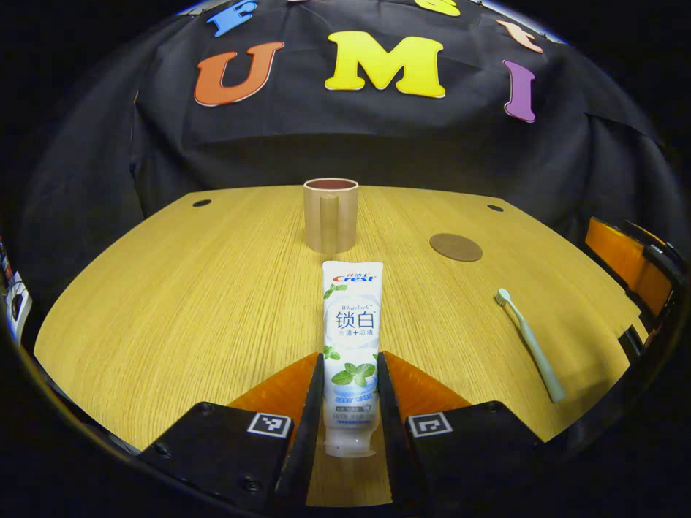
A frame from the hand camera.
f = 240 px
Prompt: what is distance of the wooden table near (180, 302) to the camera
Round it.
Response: The depth is 22 centimetres.

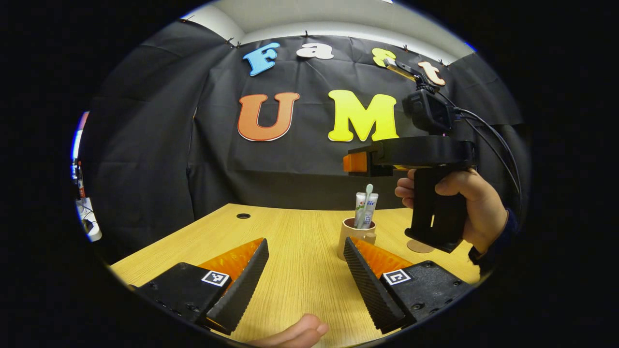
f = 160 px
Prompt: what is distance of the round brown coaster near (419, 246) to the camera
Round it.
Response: The depth is 30 centimetres.

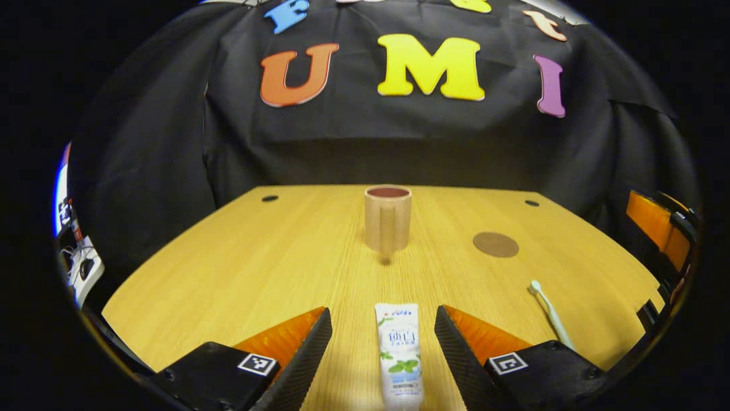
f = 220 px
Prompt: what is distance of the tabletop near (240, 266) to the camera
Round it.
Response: The depth is 30 centimetres.

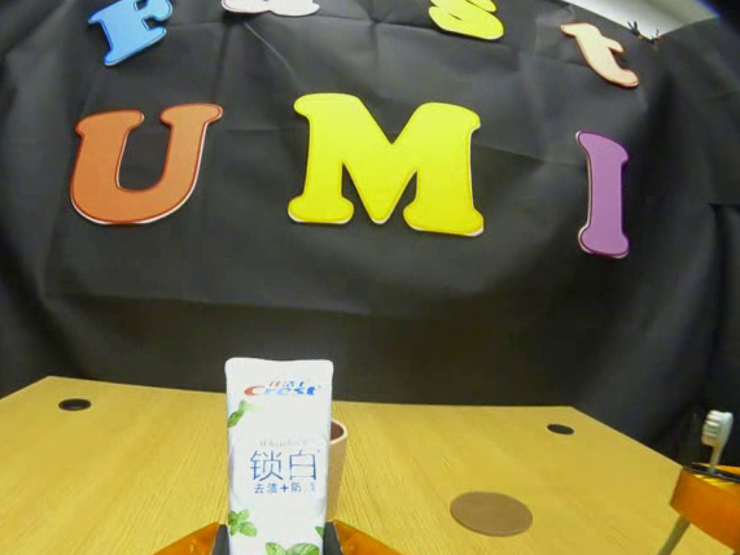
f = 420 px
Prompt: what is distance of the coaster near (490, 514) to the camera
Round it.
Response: The depth is 34 centimetres.

